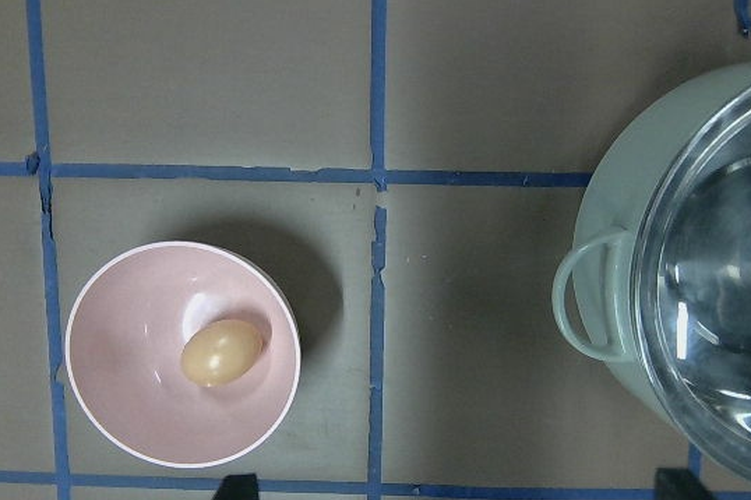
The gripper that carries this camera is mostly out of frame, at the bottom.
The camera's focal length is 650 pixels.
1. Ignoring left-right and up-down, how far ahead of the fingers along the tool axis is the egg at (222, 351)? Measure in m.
Approximately 0.278 meters.
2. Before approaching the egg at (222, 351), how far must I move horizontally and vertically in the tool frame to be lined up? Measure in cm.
Left: 13.7 centimeters / down: 3.9 centimeters.
